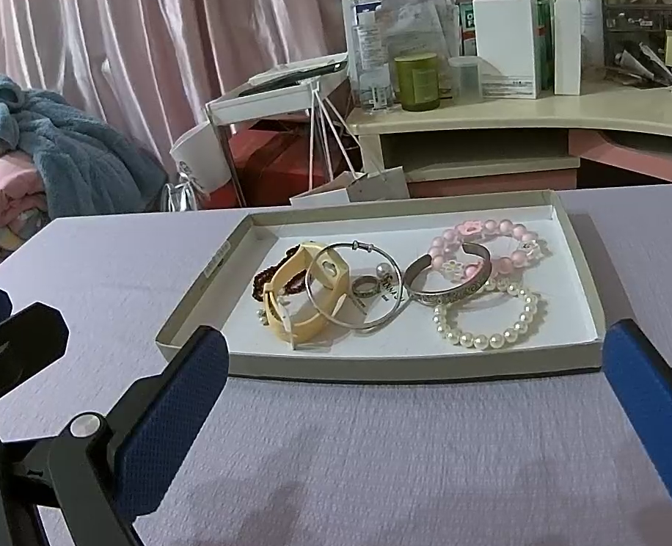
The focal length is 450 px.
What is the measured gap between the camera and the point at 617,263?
0.300 metres

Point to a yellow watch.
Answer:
(301, 301)

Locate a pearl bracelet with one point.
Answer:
[486,315]

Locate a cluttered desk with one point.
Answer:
(638,110)

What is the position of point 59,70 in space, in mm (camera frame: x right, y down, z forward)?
(-952, -600, 1184)

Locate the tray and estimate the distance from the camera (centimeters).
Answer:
(389, 367), 25.8 centimeters

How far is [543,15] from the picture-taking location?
0.641m

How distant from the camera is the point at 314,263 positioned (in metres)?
0.353

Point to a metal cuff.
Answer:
(447, 282)

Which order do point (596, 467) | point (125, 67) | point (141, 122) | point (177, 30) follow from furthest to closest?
point (141, 122) > point (125, 67) > point (177, 30) > point (596, 467)

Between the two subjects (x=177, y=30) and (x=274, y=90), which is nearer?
(x=274, y=90)

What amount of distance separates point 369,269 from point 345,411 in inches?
5.68

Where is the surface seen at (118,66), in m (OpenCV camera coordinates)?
(-0.662, -0.557, 1.114)

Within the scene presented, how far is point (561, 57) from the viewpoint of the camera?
0.661 meters

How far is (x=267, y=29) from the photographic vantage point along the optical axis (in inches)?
39.96

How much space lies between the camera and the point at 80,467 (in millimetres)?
65

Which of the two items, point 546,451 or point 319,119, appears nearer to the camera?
point 546,451

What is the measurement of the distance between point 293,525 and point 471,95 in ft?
2.477

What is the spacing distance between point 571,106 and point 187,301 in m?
0.670

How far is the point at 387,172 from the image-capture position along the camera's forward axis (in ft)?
2.422

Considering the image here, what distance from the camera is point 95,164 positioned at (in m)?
1.055

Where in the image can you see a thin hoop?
(353,297)

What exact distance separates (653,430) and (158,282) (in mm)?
437
